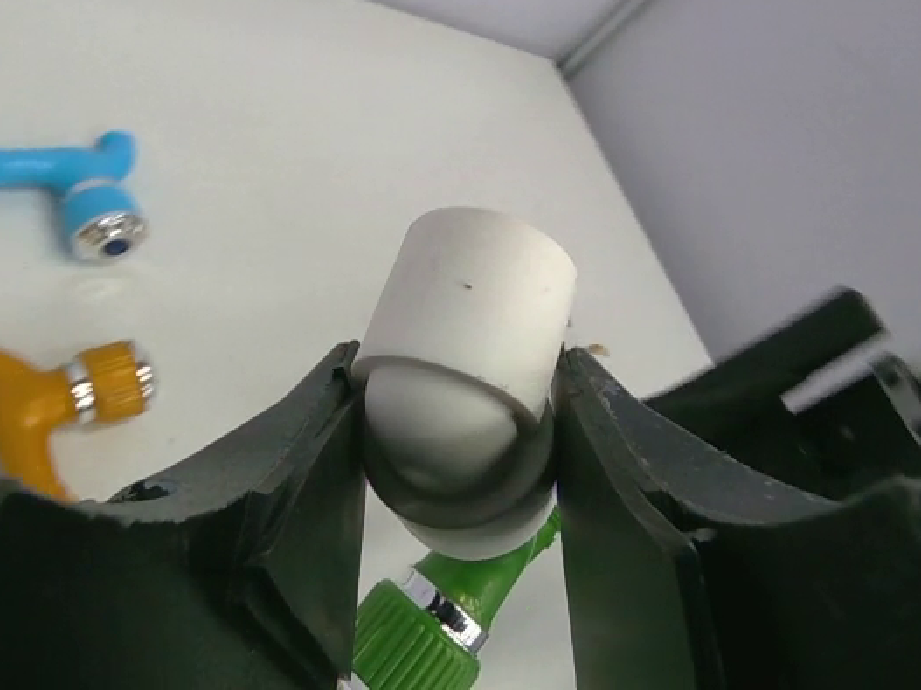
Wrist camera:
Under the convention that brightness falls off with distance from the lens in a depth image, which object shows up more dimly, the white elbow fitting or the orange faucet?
the orange faucet
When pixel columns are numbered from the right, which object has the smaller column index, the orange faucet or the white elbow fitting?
the white elbow fitting
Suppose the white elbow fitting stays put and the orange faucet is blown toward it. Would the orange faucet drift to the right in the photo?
yes
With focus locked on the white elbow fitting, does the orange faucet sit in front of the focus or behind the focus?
behind the focus
